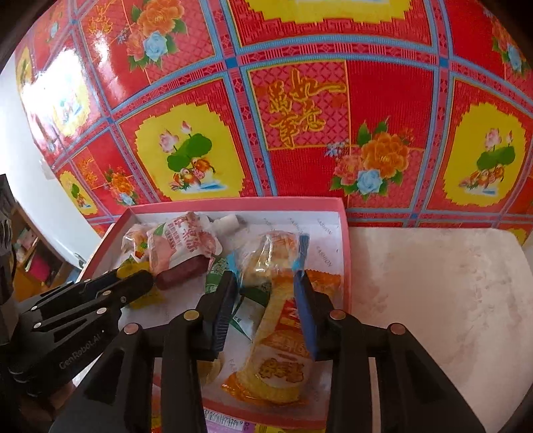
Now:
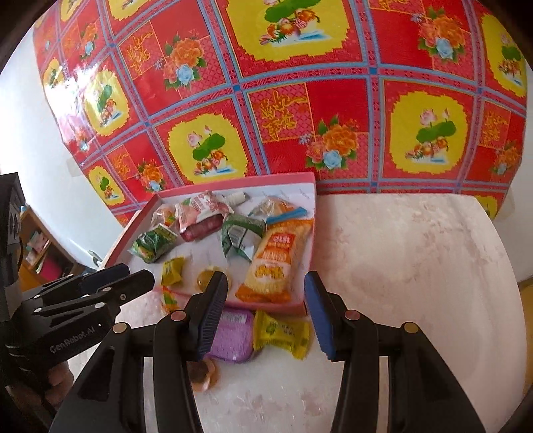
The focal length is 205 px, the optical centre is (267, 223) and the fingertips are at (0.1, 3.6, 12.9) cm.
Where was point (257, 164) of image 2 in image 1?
[259, 181]
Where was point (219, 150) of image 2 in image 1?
[204, 158]
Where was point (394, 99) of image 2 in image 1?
[463, 108]
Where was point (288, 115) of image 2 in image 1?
[313, 110]
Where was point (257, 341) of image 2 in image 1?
out of view
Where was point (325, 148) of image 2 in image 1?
[363, 166]
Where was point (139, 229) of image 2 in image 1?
[110, 251]
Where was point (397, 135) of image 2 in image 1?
[457, 156]
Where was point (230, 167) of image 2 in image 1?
[218, 182]
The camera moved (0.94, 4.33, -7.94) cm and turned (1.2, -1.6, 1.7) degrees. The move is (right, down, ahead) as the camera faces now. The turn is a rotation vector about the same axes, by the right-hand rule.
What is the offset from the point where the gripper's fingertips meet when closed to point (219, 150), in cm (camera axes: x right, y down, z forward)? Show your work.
Match in image 1: (204, 158)
Lens distortion: too large to triangulate
Depth by eye ≈ 25.2 cm
Right of the camera ≈ -6.3 cm
Down from the camera ≈ -9.6 cm
Offset = (right, down, depth) − fingertips = (-6.3, -9.6, 25.2) − (0.1, 3.6, 12.9) = (-6.4, -13.2, 12.3) cm
If I closed now, would that point be between the fingertips? no
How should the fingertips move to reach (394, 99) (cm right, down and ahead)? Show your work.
Match in image 1: (463, 108)
Lens distortion: too large to triangulate
Depth by eye ≈ 15.5 cm
Right of the camera ≈ 13.4 cm
Down from the camera ≈ -13.0 cm
Offset = (right, down, depth) − fingertips = (13.4, -13.0, 15.5) − (0.1, 3.6, 12.9) = (13.3, -16.6, 2.6) cm
If I closed now, would that point be between the fingertips? no
